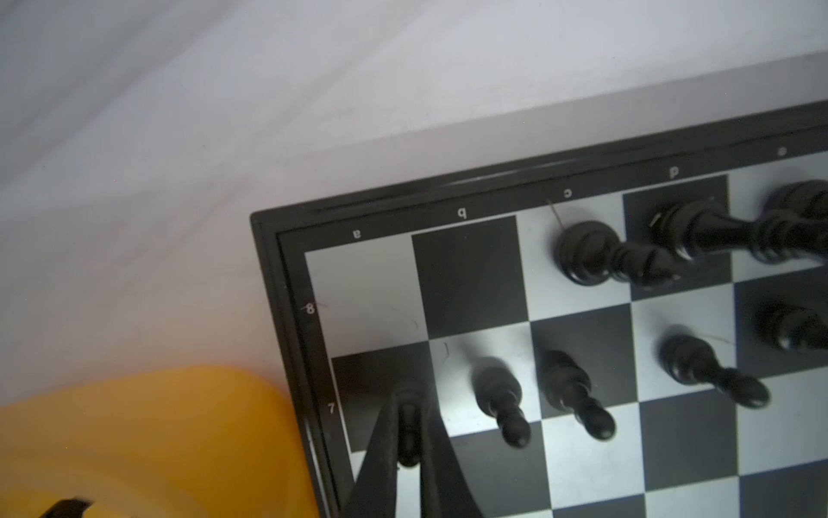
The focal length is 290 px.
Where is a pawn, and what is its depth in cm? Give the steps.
Location: (565, 380)
Endpoints: (563, 411), (590, 383)
Apparent size = √((590 - 563)² + (411 - 383)²) = 39 px
True size ≈ 1.3 cm
Distance from the camera = focal length × true size / apparent size = 290 × 1.3 / 39 = 9.7 cm
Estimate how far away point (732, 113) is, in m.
0.113
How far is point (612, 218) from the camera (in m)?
0.097
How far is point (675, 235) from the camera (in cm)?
9.2
